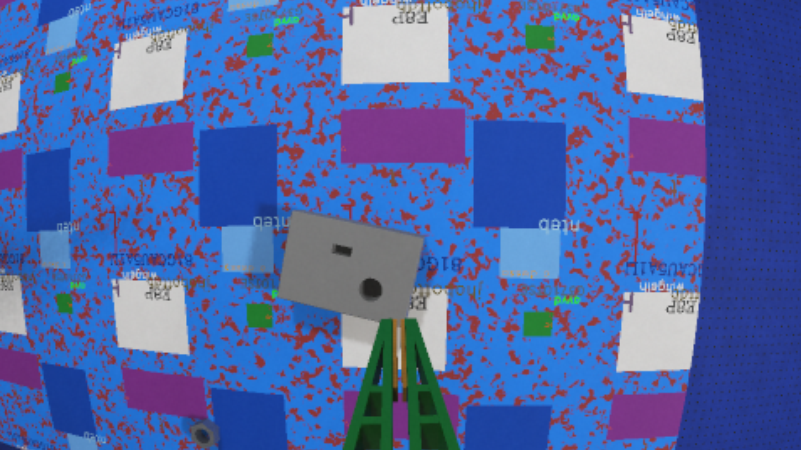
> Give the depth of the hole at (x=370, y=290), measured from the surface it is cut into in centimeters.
1.2 cm.
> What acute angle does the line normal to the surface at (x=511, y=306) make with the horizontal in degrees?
90 deg.
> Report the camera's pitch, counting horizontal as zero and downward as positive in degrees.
84 deg.
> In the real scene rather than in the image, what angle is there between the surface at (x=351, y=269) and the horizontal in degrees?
0 deg.
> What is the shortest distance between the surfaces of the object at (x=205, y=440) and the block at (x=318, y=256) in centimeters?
10.1 cm.
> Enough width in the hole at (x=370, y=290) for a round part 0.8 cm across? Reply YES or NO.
YES.
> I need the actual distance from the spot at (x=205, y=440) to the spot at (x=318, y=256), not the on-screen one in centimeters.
14.5 cm.
